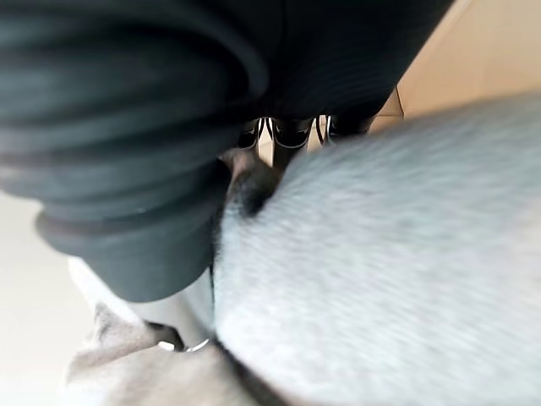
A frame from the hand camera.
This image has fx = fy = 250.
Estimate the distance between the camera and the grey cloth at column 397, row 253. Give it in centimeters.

5.2

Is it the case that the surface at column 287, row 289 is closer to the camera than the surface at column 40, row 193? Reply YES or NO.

NO

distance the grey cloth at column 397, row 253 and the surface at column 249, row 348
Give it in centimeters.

5.0

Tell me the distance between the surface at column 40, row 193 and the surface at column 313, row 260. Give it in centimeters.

5.6

